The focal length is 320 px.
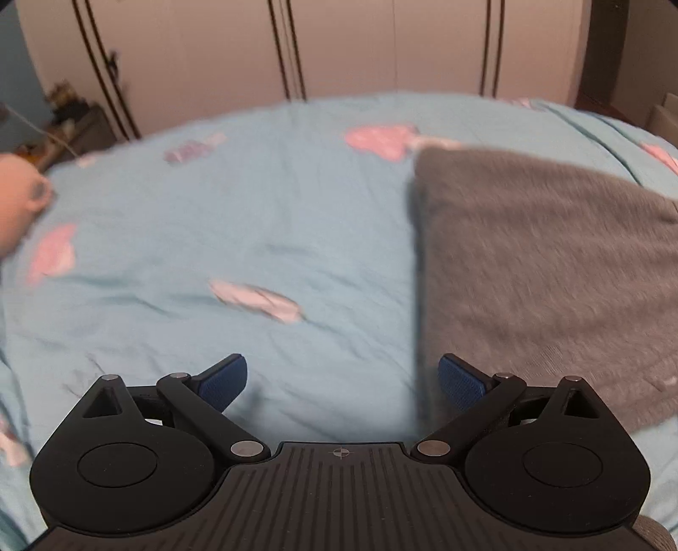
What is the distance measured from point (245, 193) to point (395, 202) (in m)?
0.172

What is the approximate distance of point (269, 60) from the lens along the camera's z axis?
3.491 feet

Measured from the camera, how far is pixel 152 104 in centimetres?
115.9

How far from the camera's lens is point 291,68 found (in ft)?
3.611

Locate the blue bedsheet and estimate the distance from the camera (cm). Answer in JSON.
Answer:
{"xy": [254, 237], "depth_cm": 30.0}

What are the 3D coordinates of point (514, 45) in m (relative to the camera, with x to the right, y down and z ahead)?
(0.760, -1.040, 0.941)

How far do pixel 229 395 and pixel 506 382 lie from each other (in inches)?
4.12

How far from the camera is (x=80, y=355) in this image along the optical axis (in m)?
0.236

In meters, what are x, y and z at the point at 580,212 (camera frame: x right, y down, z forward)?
(0.211, -0.062, 0.216)

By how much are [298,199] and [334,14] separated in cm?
112.2

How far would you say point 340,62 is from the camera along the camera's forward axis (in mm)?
1081

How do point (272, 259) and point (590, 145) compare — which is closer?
point (272, 259)

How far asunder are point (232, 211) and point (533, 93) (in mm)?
1537

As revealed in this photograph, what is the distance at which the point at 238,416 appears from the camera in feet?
0.643

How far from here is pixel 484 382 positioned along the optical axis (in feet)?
0.327

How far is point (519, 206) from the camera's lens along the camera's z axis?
0.754 ft

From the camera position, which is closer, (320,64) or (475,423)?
(475,423)

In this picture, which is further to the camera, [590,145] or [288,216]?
[590,145]
